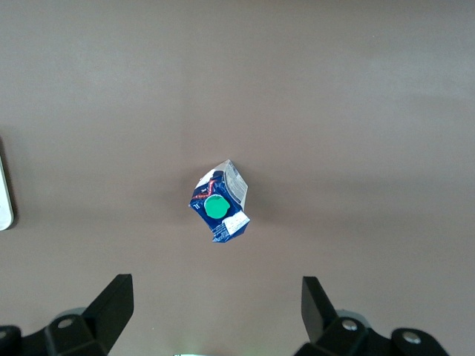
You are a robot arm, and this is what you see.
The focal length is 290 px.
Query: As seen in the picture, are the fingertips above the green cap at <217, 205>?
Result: no
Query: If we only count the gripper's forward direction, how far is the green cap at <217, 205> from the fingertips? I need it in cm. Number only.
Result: 23.0
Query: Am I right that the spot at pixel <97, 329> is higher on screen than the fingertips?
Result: no
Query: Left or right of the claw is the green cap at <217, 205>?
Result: left
